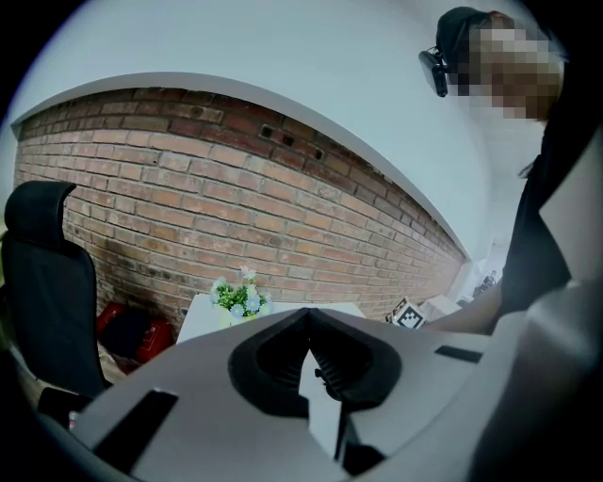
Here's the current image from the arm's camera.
The z-distance from the camera to the bare brick wall @ (236,179) is 41.7 centimetres.
The z-distance from the camera to the spot at pixel (326,200) is 54.0 centimetres.
The z-distance from the camera to the spot at pixel (415,285) is 104.9 centimetres.
